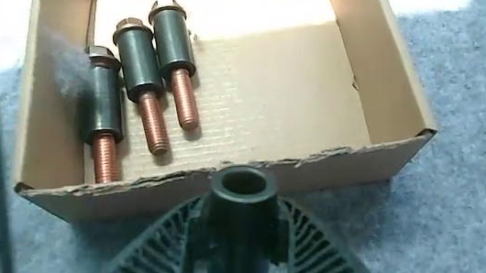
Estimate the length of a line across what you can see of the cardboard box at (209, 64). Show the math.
Actual size ~ 15.3 cm
Endpoints: (25, 64), (412, 64)
Size in the image = 412 - 25 = 387 px
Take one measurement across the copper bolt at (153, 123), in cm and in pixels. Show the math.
Actual size ~ 3.2 cm
Endpoints: (146, 92), (161, 154)
Size in the image = sqrt((161 - 146)**2 + (154 - 92)**2) = 64 px
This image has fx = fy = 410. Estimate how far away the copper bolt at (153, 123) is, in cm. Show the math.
Depth = focal length * actual size / size in the image = 410 * 3.2 / 64 = 20.5 cm
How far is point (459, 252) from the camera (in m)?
0.186
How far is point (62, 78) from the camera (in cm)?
17.0
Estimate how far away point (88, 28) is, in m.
0.230
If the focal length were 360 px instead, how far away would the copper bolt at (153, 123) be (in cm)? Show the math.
Depth = focal length * actual size / size in the image = 360 * 3.2 / 64 = 18.0 cm
